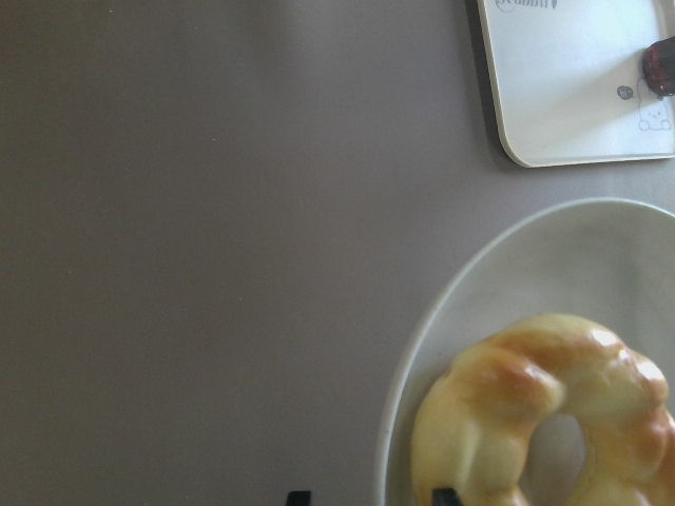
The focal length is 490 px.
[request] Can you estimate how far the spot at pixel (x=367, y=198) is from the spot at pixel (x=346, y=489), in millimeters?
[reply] Best guess: 223 millimeters.
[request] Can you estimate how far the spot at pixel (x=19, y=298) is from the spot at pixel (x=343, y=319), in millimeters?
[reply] Best guess: 213 millimeters.
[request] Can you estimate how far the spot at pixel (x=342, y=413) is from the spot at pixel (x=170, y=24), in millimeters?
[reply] Best guess: 306 millimeters.
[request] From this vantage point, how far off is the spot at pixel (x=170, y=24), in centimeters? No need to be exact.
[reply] Estimated at 34 centimeters.
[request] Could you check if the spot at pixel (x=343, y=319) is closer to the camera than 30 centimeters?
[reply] no
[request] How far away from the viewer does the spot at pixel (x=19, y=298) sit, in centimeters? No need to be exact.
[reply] Estimated at 29 centimeters.
